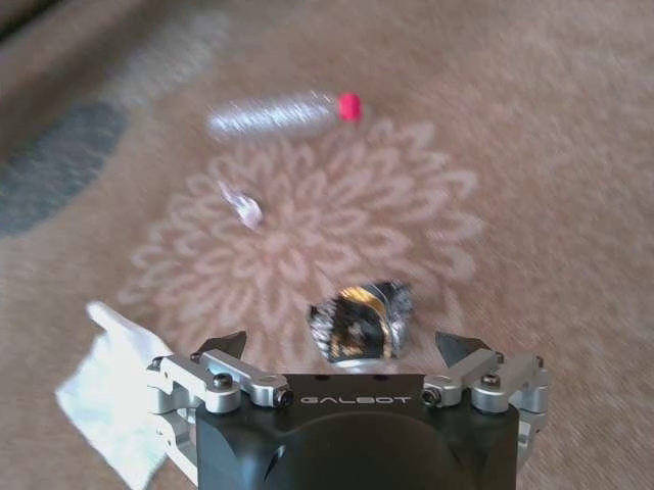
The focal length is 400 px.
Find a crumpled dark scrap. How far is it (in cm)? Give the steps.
Pixel: (363, 320)
Opposite edges: (312, 334), (410, 315)
Size in the image = √((410 - 312)² + (334 - 315)²) = 100 px
Actual size ≈ 8.5 cm
Distance from the camera = focal length · actual size / size in the image = 400 · 8.5 / 100 = 34.0 cm
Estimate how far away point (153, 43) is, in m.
0.957
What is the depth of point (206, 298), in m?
0.465
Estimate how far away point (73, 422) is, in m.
0.438
